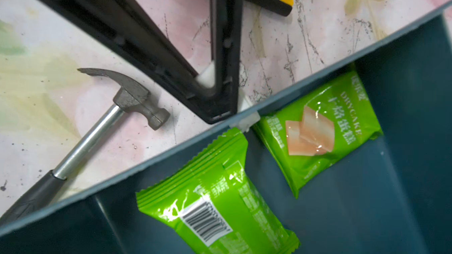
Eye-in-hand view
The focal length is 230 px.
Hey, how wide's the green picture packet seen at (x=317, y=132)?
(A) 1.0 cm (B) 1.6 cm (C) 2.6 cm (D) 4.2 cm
(D)
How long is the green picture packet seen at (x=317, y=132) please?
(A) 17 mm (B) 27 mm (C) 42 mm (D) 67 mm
(D)
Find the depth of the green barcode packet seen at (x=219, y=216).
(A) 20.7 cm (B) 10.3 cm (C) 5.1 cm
(B)
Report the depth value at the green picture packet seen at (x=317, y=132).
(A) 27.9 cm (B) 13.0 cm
(B)
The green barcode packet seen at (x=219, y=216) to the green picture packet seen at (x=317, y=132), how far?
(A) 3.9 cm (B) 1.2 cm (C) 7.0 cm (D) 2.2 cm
(C)
